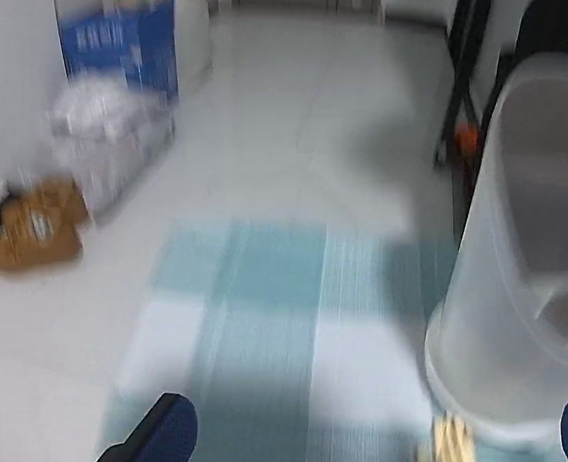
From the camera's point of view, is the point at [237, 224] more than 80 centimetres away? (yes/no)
no
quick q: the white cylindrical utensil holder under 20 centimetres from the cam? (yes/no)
yes
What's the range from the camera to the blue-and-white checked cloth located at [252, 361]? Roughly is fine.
roughly 23 centimetres
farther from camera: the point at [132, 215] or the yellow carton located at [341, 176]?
I don't see a yellow carton.
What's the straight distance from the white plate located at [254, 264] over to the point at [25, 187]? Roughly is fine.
The camera can't see the white plate from here.
